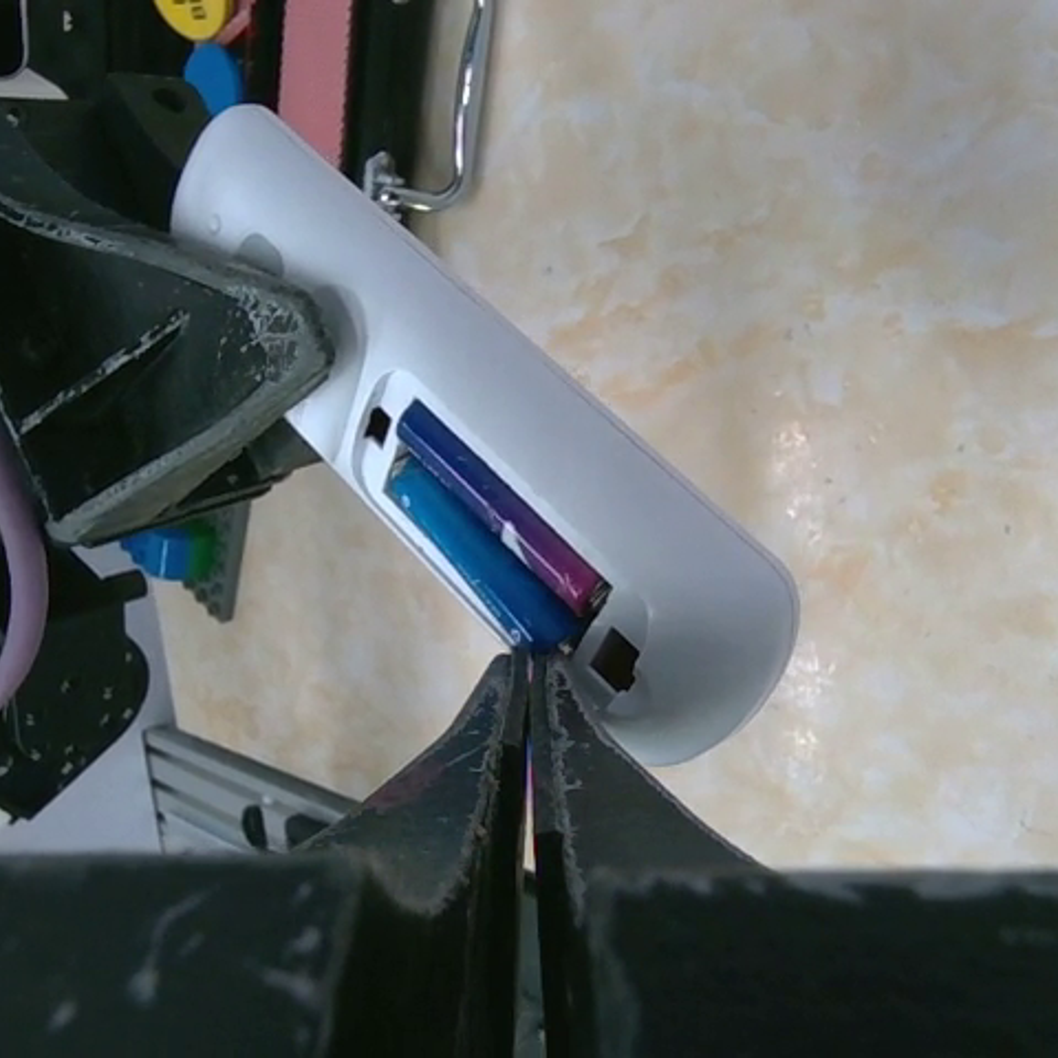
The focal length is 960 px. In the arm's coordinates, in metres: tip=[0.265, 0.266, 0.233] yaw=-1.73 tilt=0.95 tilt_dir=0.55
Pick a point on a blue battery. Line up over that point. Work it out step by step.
Blue battery: pixel (538, 627)
Spot straight below the gripper: (992, 500)
Offset right in the image ~ 0.003 m
Offset up in the image ~ 0.007 m (as if seen from straight overhead; perspective puts the point's pixel below the landing spot)
Image right, in the arm's axes = (cos(yaw), sin(yaw)) = (cos(-1.73), sin(-1.73)) = (-0.159, -0.987)
Image up, in the arm's axes = (-sin(yaw), cos(yaw)) = (0.987, -0.159)
Move = offset right * image right + offset up * image up = 0.003 * (-0.159, -0.987) + 0.007 * (0.987, -0.159) = (0.006, -0.004) m
New position = tip + move = (0.265, 0.266) + (0.006, -0.004) = (0.271, 0.262) m
Length of the move = sqrt(0.006**2 + (-0.004)**2) = 0.007 m
Lined up before the move (within 0.02 m)? 0.007 < 0.02, so yes
